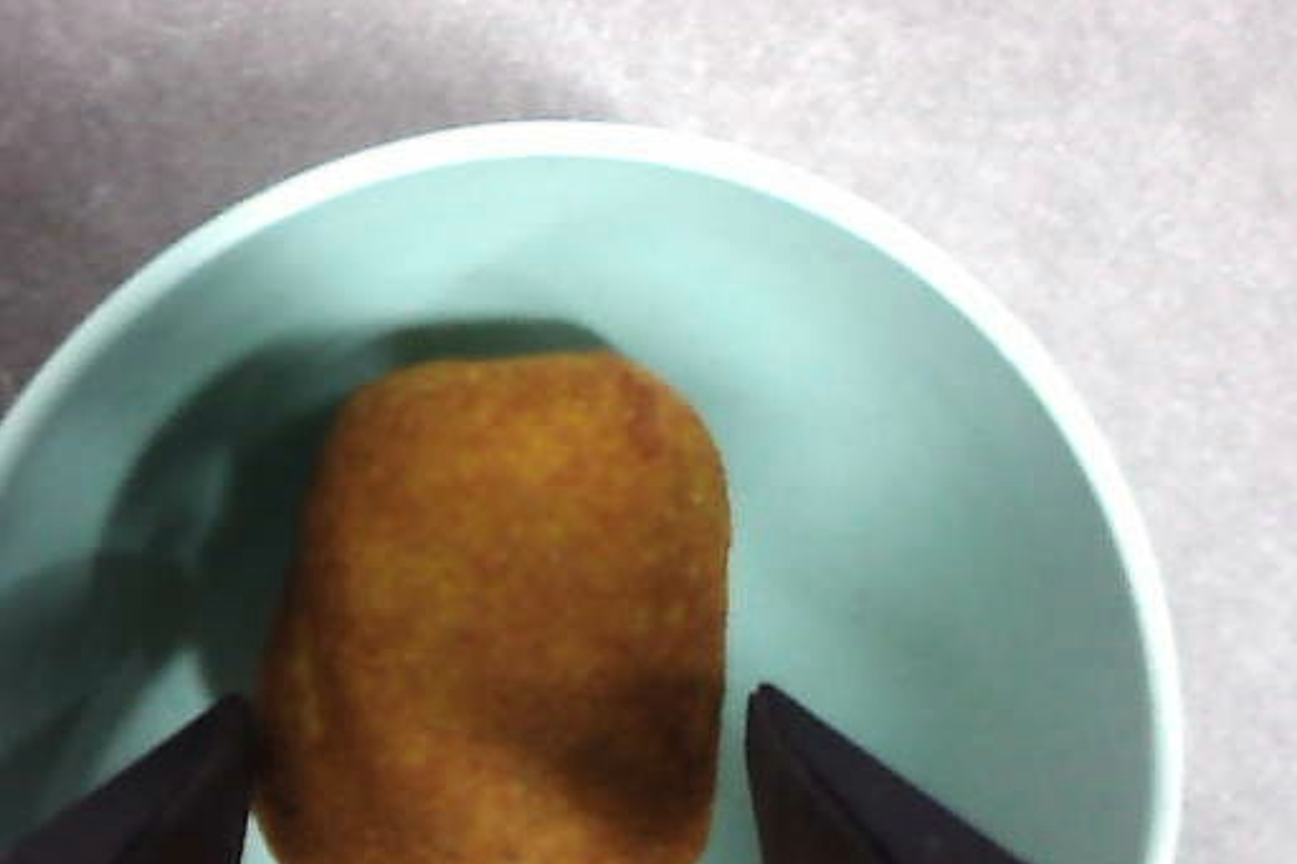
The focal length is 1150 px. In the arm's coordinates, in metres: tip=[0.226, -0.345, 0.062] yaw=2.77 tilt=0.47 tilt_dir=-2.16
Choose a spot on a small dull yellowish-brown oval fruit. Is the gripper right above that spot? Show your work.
Small dull yellowish-brown oval fruit: at (500, 660)
Spot straight below the gripper: (514, 724)
Offset right in the picture ≈ -0.003 m
Offset up in the picture ≈ 0.007 m
Picture right, in the arm's axes = (cos(yaw), sin(yaw)) = (cos(2.77), sin(2.77)) = (-0.932, 0.363)
Picture up, in the arm's axes = (-sin(yaw), cos(yaw)) = (-0.363, -0.932)
Move = offset right * picture right + offset up * picture up = -0.003 * (-0.932, 0.363) + 0.007 * (-0.363, -0.932) = (0.000, -0.008) m
New position = tip + move = (0.226, -0.345) + (0.000, -0.008) = (0.226, -0.353) m
Distance to move = sqrt(0.000^2 + (-0.008)^2) = 0.008 m
Lined up (within 0.02 m)? 0.008 < 0.02, so yes
